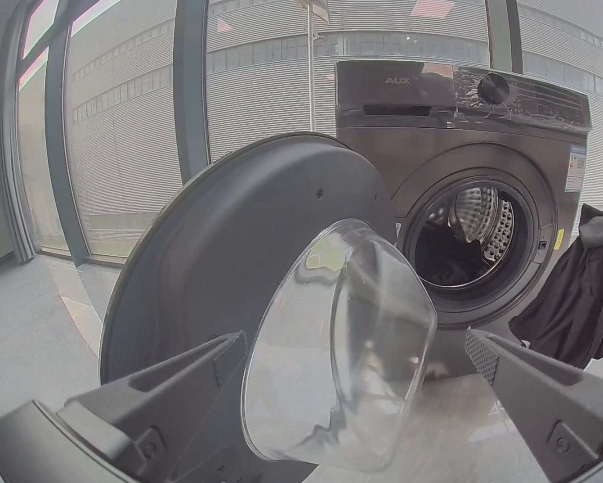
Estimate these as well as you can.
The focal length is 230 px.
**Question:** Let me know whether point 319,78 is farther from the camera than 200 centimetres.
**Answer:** No

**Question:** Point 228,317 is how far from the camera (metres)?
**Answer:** 0.138 metres

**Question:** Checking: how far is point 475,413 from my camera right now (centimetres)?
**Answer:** 46.2 centimetres

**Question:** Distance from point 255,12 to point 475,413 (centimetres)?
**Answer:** 179.7 centimetres

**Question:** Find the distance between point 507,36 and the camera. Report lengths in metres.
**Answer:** 0.499 metres

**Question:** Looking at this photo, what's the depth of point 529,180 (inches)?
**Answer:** 12.9 inches

